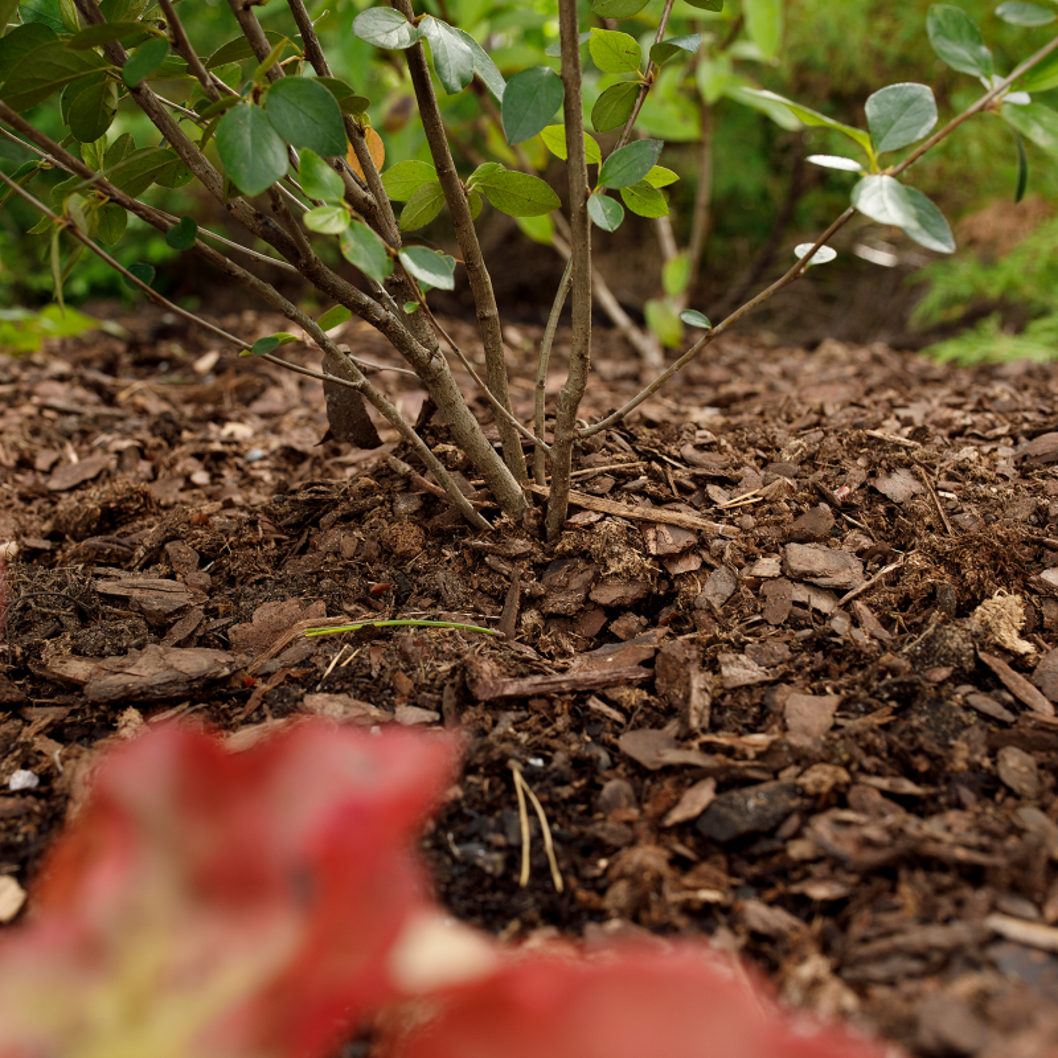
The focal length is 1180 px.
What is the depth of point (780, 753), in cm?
42.5
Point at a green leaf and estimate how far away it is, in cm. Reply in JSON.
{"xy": [813, 117], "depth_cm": 41.9}
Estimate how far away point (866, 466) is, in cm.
58.5
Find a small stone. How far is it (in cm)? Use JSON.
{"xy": [749, 811], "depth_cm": 40.4}
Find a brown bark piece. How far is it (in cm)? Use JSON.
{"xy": [156, 673], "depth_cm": 46.8}
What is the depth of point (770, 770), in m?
0.420
